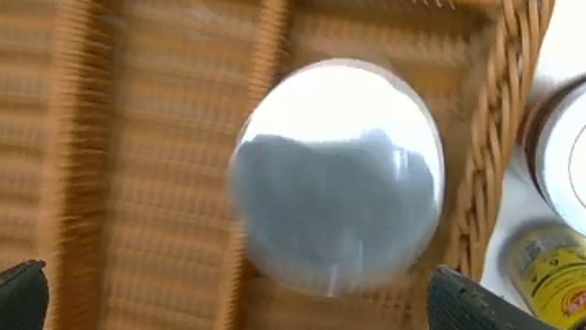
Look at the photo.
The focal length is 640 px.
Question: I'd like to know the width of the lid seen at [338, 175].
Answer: ~56 millimeters.

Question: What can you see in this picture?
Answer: A shiny, rounded silvery-white object sits in a brown woven basket, with a white-topped item and a yellow-labelled container beside the basket and dark gripper tips at the bottom corners.

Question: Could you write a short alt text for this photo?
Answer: A glossy, round object resting in a woven basket, seen from above.

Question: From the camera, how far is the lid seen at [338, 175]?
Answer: ~170 millimeters.

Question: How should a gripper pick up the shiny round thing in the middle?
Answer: Gently, gripping opposite sides so it doesn't slip.

